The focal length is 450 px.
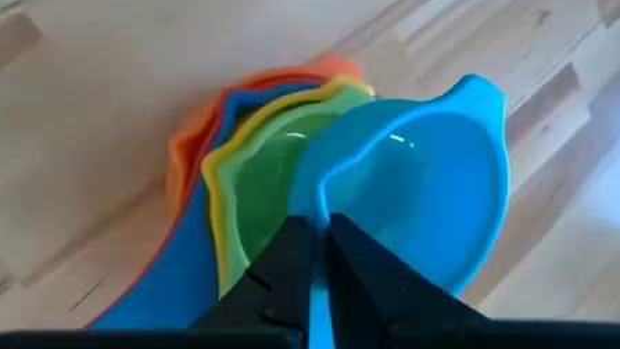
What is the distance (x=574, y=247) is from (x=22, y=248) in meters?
0.339

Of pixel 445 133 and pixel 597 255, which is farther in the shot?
pixel 597 255

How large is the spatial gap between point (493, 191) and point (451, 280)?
2.9cm

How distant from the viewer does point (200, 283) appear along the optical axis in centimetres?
13.5

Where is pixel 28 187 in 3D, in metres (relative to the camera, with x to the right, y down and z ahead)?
(-0.110, 0.005, 0.167)

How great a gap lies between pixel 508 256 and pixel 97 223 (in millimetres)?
246

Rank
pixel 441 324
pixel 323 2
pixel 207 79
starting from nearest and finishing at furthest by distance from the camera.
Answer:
pixel 441 324 → pixel 207 79 → pixel 323 2

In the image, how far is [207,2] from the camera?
0.190 metres

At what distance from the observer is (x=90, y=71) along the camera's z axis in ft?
0.563

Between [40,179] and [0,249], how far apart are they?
31 mm

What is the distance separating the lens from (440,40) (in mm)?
252

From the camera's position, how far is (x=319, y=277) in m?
0.093

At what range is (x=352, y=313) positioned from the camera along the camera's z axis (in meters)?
0.075

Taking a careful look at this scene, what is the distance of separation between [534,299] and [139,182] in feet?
0.883

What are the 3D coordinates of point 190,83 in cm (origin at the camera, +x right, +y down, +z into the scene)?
(-5.2, -4.0, 19.1)

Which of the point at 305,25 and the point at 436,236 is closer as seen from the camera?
the point at 436,236

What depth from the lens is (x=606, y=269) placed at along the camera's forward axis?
13.78 inches

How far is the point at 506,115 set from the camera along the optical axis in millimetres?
283

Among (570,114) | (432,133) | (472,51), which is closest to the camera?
(432,133)

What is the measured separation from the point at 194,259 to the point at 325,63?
12.3cm

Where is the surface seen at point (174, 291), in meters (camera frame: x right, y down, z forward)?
(-0.041, 0.035, 0.134)

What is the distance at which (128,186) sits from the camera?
0.184 m
